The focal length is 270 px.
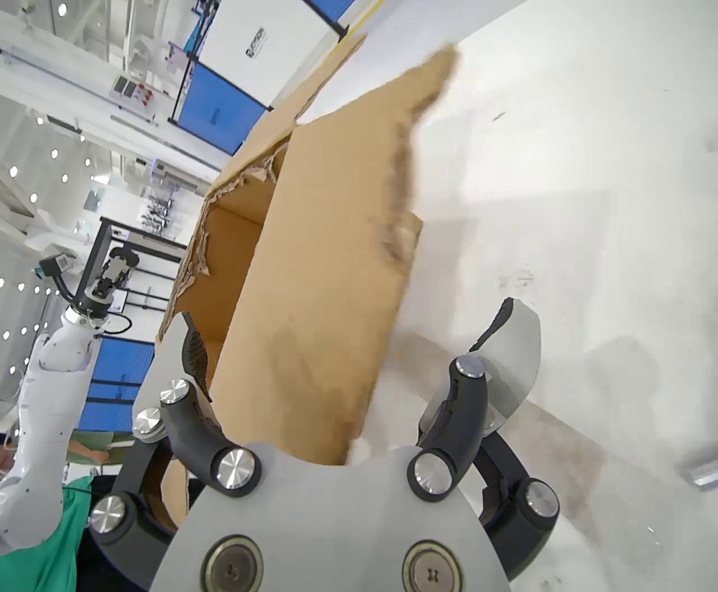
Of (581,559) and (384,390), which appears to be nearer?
(581,559)

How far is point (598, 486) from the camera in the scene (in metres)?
0.14

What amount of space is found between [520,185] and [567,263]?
0.08 m

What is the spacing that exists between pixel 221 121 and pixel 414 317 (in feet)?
15.07

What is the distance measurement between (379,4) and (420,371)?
302.6 centimetres

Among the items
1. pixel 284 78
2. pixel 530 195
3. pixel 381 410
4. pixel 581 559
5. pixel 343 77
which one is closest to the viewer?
pixel 581 559

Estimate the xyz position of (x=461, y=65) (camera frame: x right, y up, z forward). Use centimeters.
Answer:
(14.1, 26.5, 29.3)

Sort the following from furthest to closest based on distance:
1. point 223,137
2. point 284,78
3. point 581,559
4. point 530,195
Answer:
point 223,137, point 284,78, point 530,195, point 581,559

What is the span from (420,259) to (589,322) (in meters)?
0.15

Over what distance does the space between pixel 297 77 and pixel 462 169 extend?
11.817ft

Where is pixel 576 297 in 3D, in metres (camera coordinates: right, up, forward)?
(0.157, -0.003, 0.170)

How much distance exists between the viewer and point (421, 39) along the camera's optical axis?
1472 millimetres

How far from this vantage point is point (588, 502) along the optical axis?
0.14 metres

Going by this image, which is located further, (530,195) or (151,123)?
(151,123)

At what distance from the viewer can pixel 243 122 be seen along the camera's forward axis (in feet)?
12.09

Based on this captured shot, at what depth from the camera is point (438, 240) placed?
0.871 ft

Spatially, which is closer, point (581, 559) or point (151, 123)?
point (581, 559)

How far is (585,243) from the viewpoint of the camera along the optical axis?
0.565ft

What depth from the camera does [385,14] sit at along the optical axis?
1.89 meters

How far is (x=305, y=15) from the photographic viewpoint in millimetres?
2311

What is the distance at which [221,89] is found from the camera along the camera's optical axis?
3222 mm

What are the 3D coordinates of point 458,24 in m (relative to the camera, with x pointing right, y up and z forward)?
(0.606, 1.393, 1.267)

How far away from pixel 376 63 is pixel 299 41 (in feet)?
4.37
